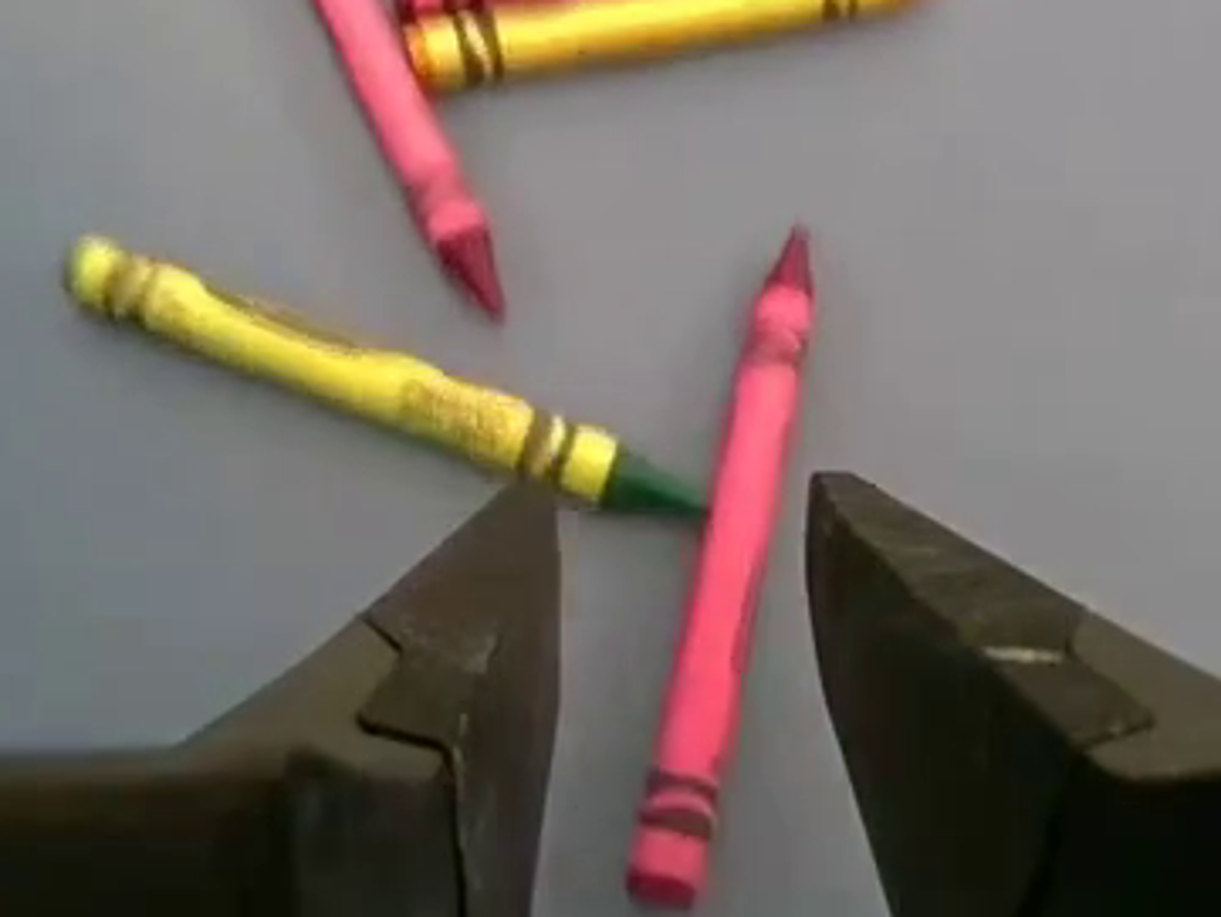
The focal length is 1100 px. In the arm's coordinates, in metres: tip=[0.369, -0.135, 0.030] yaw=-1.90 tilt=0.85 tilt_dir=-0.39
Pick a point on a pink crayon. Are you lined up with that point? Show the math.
Pink crayon: pixel (722, 570)
Where the gripper would land, going straight down: (640, 633)
Offset right in the image ≈ 0.009 m
Offset up in the image ≈ 0.006 m
Image right, in the arm's axes = (cos(yaw), sin(yaw)) = (cos(-1.90), sin(-1.90)) = (-0.323, -0.946)
Image up, in the arm's axes = (-sin(yaw), cos(yaw)) = (0.946, -0.323)
Move = offset right × image right + offset up × image up = 0.009 × (-0.323, -0.946) + 0.006 × (0.946, -0.323) = (0.003, -0.010) m
New position = tip + move = (0.369, -0.135) + (0.003, -0.010) = (0.372, -0.145) m
Length of the move = √(0.003² + (-0.010)²) = 0.010 m
Lined up (within 0.02 m)? 0.010 < 0.02, so yes
